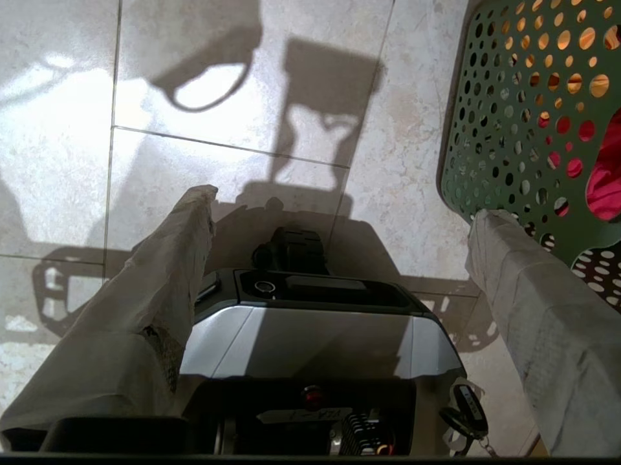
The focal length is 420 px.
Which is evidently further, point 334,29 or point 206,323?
point 334,29

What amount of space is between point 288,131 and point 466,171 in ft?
0.889

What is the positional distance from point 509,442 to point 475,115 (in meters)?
0.839

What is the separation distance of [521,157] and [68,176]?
1.926 feet

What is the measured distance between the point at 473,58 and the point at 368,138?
0.187 meters

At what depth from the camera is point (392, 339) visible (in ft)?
1.579

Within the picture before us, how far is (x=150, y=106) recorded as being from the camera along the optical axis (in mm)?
580

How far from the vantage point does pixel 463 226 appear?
0.756 metres

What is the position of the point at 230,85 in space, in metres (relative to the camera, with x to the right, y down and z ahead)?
(-0.116, -0.212, 0.603)

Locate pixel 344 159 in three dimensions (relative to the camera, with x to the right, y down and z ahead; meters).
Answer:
(0.054, -0.118, 0.682)

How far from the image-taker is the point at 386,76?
65.7 centimetres

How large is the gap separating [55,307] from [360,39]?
62.8cm

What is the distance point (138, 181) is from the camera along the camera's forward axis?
1.997 ft

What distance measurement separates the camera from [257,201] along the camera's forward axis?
67.1 cm

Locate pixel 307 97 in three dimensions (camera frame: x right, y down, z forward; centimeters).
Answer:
(-0.5, -20.5, 64.0)

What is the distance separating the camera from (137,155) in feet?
1.959

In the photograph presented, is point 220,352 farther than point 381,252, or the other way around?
point 381,252

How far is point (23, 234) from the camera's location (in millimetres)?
590

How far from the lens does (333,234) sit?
0.718 metres

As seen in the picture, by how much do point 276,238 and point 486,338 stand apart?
1.722ft

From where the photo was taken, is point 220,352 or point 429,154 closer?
point 220,352
